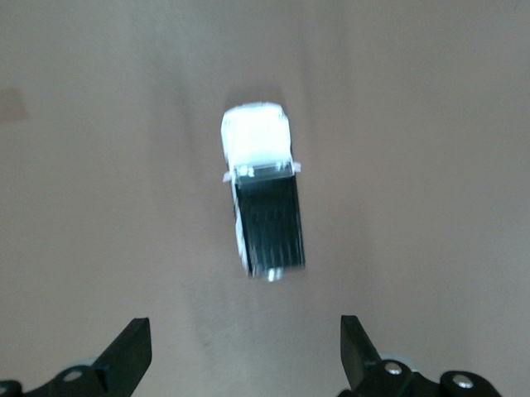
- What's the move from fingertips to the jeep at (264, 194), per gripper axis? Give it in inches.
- Right by 0.3 in, up by 2.4 in, forward by 3.2 in
